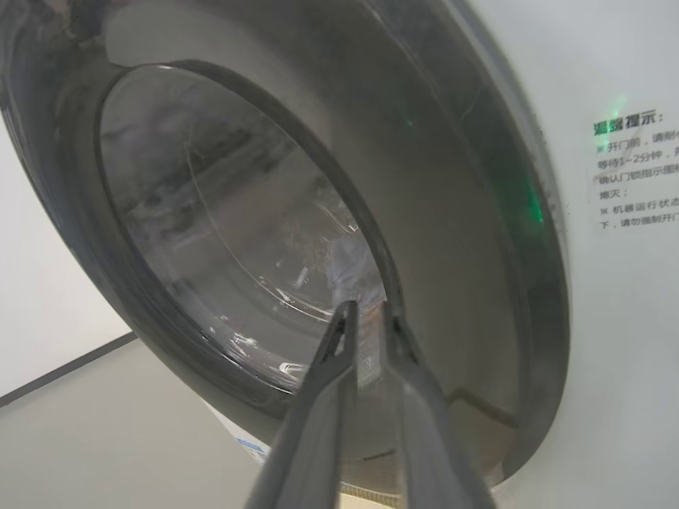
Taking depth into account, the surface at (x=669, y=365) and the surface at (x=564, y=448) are 3.3 inches apart.
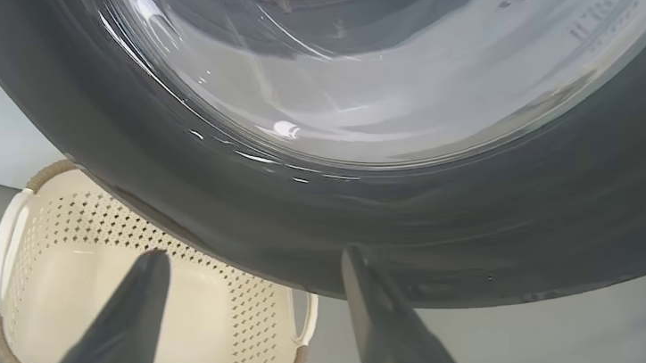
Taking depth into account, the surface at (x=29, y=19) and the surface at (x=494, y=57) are 14.3 inches apart.
